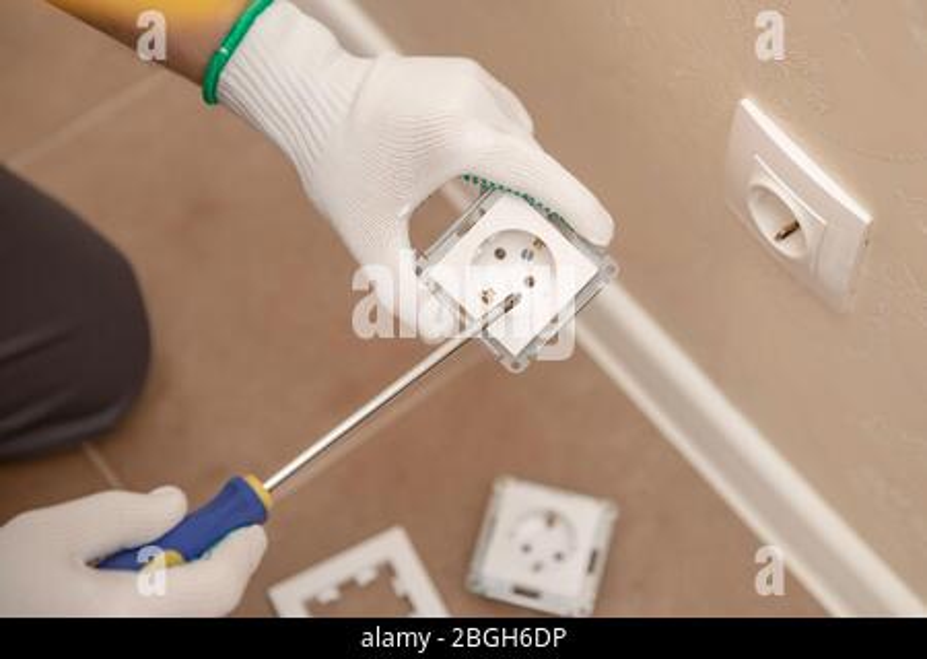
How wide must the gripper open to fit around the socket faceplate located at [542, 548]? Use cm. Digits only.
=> 7.4
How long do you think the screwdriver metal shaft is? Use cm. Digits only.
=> 14.7
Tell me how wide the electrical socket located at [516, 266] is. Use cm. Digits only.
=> 7.4
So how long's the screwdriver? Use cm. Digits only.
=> 23.3
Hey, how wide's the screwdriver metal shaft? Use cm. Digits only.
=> 0.6
